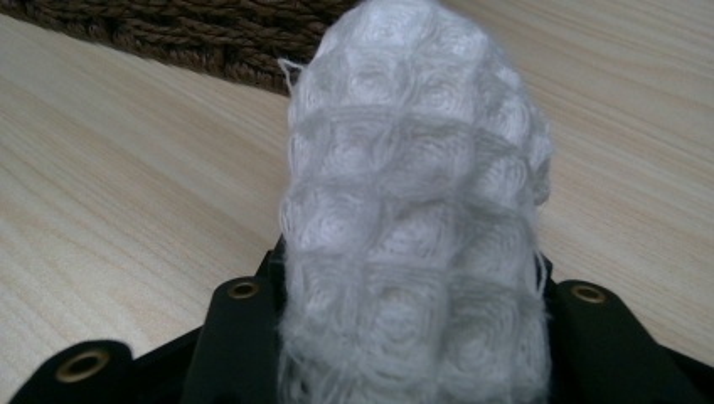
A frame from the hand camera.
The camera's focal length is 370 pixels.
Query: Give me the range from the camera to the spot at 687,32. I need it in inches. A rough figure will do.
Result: around 7 in
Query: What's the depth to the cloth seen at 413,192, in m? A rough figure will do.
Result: around 0.06 m
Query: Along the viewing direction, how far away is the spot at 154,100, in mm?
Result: around 146 mm
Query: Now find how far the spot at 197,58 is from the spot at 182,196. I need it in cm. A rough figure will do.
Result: around 6 cm
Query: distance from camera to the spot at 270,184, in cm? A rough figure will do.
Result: around 13 cm
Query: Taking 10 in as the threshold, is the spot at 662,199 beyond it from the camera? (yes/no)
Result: no
